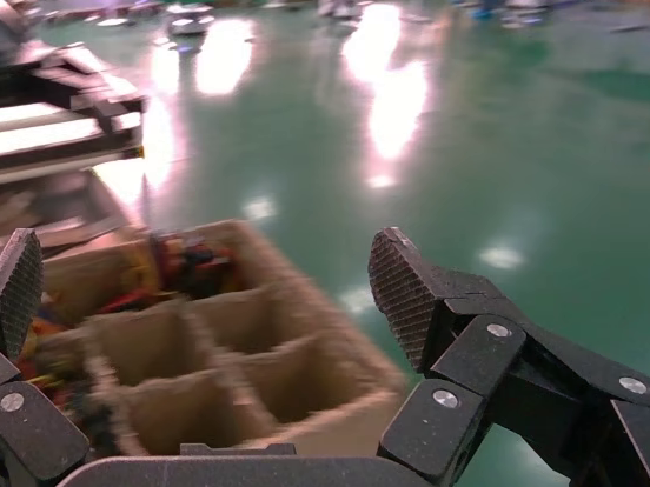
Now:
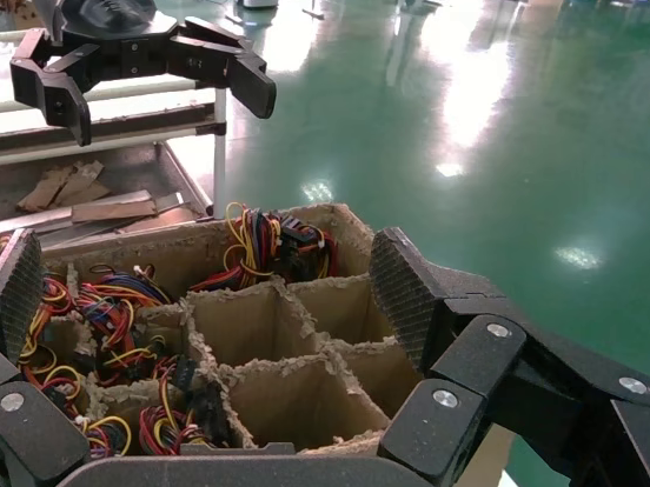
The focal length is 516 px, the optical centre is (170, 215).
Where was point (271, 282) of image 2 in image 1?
[173, 301]
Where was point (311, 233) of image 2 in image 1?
[211, 250]
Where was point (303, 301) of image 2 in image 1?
[205, 317]
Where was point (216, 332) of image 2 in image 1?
[122, 353]
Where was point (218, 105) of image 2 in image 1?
[139, 130]
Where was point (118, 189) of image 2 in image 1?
[49, 218]
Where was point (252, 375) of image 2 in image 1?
[151, 394]
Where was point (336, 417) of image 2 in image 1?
[235, 430]
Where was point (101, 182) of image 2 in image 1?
[32, 212]
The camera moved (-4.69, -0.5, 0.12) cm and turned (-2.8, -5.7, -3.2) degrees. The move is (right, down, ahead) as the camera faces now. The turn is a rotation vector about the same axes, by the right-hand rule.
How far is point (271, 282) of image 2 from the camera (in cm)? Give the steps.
In image 1: (173, 301)
Lens distortion: small
With the camera's turn undone = (173, 301) rotated by (2.8, 5.7, 3.2) degrees = (220, 277)
Shift in x = 220 - 271 = -51 px
Pixels from centre = 220 - 170 = 50 px
Depth = (focal length × move right - pixels from centre × move ahead) / shift = (516 × (-4.69) - 50 × 0.12) / (-51) = (-2420.04 - 6) / (-51) = -2426.04 / (-51) = 47.6 cm
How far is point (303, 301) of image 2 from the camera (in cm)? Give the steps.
In image 1: (205, 317)
Lens distortion: small
With the camera's turn undone = (205, 317) rotated by (2.8, 5.7, 3.2) degrees = (251, 295)
Shift in x = 251 - 303 = -52 px
Pixels from centre = 251 - 170 = 81 px
Depth = (focal length × move right - pixels from centre × move ahead) / shift = (516 × (-4.69) - 81 × 0.12) / (-52) = (-2420.04 - 9.72) / (-52) = -2429.76 / (-52) = 46.7 cm
